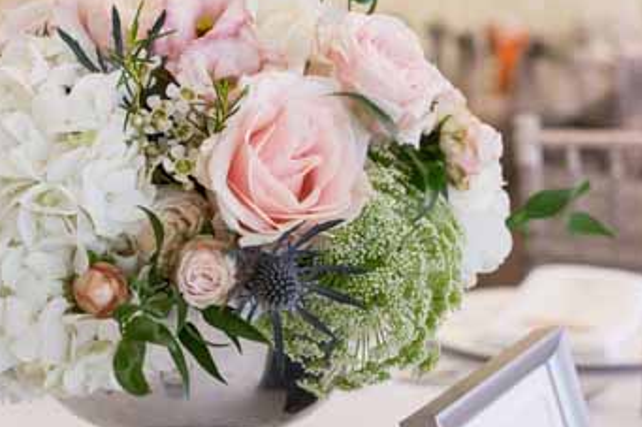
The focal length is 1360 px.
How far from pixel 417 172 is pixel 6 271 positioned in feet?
0.89

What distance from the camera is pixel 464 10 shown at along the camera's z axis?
12.6m

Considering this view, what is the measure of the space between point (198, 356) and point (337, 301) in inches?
3.6

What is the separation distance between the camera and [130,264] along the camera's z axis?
803mm

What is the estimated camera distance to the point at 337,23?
0.86 meters

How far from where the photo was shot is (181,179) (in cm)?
80

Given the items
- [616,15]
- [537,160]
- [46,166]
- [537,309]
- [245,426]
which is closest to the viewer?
[46,166]

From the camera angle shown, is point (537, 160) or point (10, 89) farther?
point (537, 160)

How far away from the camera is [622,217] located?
2.60 m

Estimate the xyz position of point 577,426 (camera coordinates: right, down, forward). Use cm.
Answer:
(19, 15, 102)

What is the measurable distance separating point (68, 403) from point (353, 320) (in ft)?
0.70

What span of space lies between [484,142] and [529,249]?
65.8 inches

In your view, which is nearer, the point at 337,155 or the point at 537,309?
the point at 337,155

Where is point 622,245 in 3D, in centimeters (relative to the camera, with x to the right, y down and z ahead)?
(57, 6, 266)

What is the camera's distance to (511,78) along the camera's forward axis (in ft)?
27.3

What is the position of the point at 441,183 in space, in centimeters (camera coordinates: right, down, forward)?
(8, -2, 87)

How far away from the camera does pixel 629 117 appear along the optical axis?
5860 mm

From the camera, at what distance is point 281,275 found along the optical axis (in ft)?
2.65

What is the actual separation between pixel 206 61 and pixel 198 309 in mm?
155

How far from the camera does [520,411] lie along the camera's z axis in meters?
0.93

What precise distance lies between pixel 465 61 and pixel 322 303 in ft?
27.6

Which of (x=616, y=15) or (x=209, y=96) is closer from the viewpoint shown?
(x=209, y=96)

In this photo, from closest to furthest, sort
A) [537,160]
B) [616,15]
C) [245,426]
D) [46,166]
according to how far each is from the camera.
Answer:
[46,166], [245,426], [537,160], [616,15]
